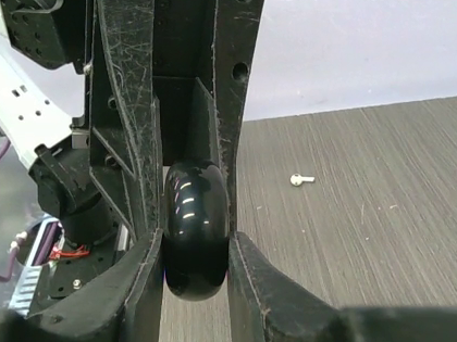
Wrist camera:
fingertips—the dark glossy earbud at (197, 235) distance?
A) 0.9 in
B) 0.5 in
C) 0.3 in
A) 0.9 in
